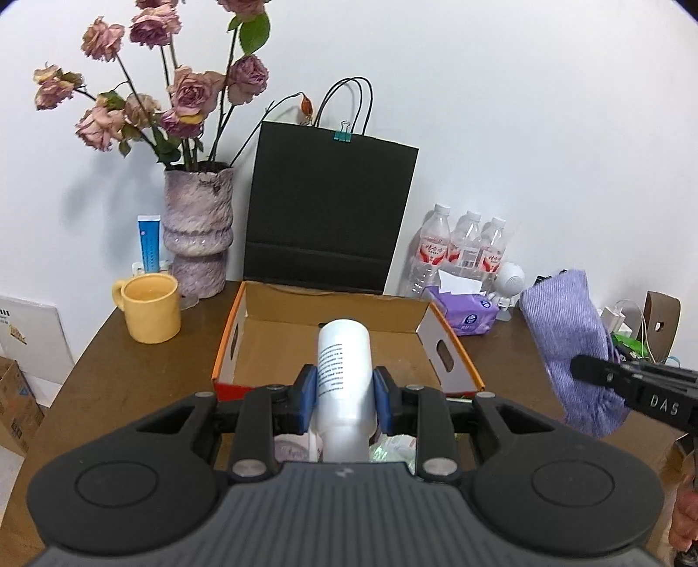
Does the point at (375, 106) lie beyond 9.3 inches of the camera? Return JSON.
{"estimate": true}
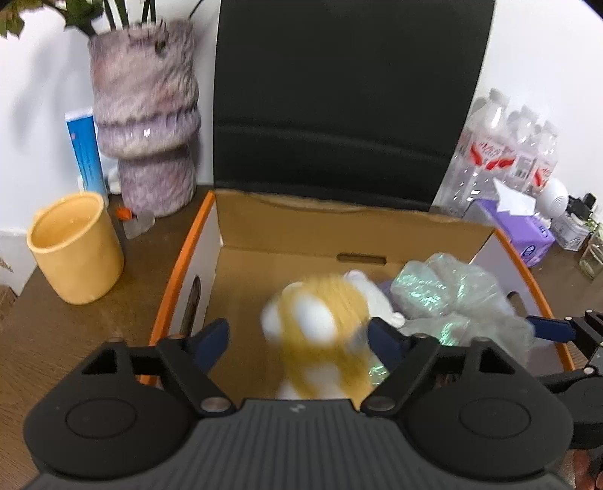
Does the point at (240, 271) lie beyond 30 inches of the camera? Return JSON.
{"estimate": false}
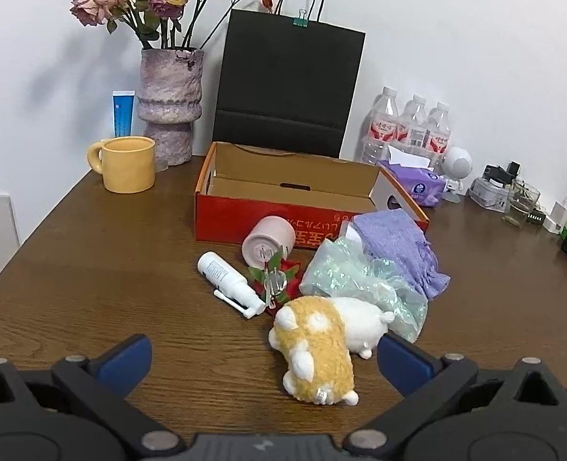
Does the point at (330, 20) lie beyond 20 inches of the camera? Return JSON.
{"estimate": true}
